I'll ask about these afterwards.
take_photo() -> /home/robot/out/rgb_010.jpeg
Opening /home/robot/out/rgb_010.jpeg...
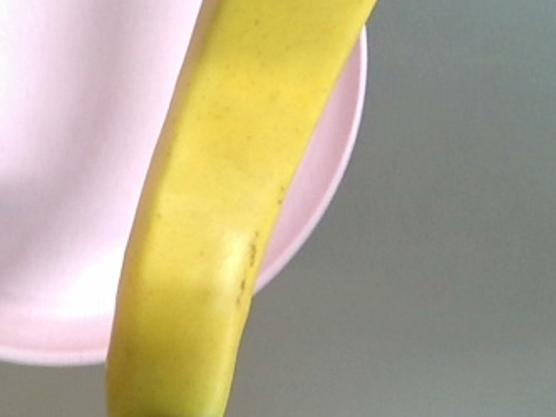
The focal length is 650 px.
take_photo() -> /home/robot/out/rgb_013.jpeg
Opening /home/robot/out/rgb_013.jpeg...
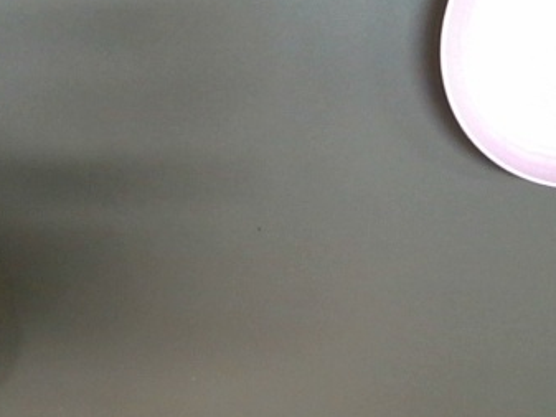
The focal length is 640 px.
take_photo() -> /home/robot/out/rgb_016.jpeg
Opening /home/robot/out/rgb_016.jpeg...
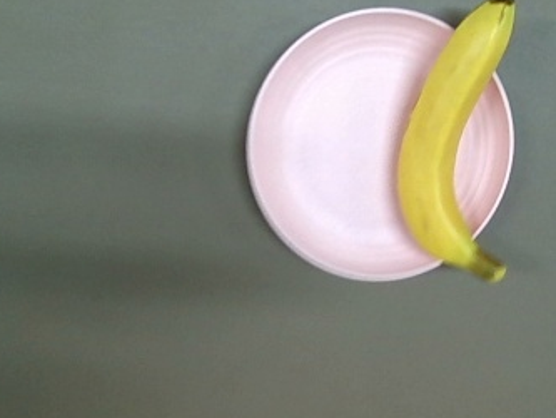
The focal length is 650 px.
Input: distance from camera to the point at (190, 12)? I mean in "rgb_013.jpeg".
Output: about 0.420 m
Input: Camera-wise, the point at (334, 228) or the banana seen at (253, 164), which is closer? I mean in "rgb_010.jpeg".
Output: the banana seen at (253, 164)
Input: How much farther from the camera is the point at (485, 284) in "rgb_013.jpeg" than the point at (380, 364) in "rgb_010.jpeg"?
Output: 0.116 m
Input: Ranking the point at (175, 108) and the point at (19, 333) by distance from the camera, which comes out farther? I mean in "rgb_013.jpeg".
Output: the point at (19, 333)
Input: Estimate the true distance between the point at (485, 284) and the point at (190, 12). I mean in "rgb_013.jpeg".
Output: about 0.288 m
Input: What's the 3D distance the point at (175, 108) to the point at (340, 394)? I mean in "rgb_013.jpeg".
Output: about 0.266 m
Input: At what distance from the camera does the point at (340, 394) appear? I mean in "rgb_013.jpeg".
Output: about 0.526 m
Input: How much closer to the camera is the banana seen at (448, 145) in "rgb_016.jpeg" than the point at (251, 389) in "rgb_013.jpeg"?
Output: 0.081 m
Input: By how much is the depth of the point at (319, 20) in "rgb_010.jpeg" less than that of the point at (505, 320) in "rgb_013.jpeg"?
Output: 0.381 m
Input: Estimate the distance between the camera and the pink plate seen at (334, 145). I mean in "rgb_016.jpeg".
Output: about 0.486 m
